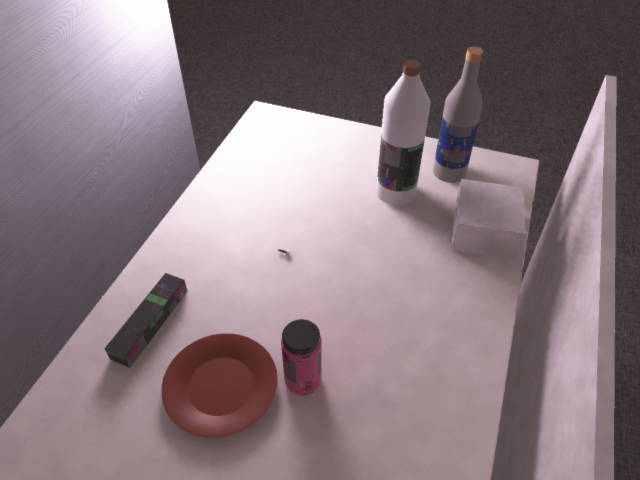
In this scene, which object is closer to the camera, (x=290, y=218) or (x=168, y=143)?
(x=290, y=218)

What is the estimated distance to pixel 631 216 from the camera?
2.213 meters

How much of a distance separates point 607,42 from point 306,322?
10.025 ft

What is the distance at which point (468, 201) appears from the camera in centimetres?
113.1

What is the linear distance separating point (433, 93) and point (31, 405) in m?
2.366

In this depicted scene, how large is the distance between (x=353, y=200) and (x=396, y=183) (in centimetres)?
10.7

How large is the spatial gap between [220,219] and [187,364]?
355 mm

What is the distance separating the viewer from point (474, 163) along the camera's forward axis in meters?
1.330

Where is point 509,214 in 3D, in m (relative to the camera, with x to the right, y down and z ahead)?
(0.368, -0.049, 1.106)

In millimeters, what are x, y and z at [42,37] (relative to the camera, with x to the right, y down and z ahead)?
(-516, -376, 1059)

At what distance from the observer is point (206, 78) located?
2902mm

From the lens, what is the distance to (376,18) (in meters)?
3.352

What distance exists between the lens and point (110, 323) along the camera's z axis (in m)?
1.023

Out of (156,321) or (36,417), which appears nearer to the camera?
(36,417)

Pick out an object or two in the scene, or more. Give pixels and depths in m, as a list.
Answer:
- bottle (402, 137): 1.103 m
- box (489, 219): 1.096 m

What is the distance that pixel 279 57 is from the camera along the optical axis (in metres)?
3.045

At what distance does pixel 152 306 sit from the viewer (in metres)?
1.004

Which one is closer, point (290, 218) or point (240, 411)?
point (240, 411)
